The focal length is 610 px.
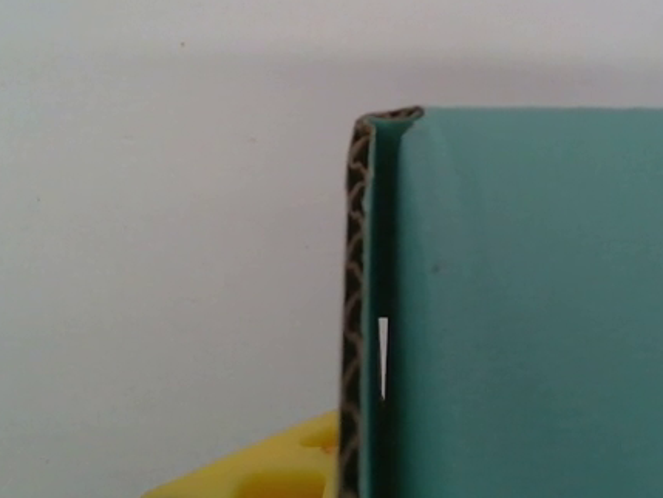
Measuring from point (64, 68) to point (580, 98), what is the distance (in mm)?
236

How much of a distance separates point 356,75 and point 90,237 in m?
0.13

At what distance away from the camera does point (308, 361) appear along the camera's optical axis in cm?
22.0

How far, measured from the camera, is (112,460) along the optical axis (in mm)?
201

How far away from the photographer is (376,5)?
0.970ft

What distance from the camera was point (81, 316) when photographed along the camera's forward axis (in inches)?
8.60

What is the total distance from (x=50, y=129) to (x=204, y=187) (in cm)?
6.6

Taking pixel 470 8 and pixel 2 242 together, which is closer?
pixel 2 242

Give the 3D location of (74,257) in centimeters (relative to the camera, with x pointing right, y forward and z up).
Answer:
(-9.2, 22.7, -0.3)

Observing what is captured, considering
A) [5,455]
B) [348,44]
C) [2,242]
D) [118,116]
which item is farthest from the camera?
[348,44]

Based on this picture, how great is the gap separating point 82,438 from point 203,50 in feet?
0.54

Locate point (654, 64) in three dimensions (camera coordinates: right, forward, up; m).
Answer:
(0.171, 0.302, 0.098)

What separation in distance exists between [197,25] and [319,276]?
134mm

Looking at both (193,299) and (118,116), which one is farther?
(118,116)

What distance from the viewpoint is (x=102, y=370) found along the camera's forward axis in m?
0.21

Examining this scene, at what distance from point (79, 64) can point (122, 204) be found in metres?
0.07

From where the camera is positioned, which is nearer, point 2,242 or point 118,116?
point 2,242

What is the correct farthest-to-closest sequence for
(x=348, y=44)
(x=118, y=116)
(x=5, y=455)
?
(x=348, y=44), (x=118, y=116), (x=5, y=455)

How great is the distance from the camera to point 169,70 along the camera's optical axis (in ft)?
0.87

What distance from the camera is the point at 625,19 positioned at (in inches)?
12.34

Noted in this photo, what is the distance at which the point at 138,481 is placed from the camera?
0.20 meters

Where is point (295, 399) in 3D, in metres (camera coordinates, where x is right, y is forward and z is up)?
(-0.012, 0.214, -0.052)

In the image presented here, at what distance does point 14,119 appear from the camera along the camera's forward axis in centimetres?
24.7
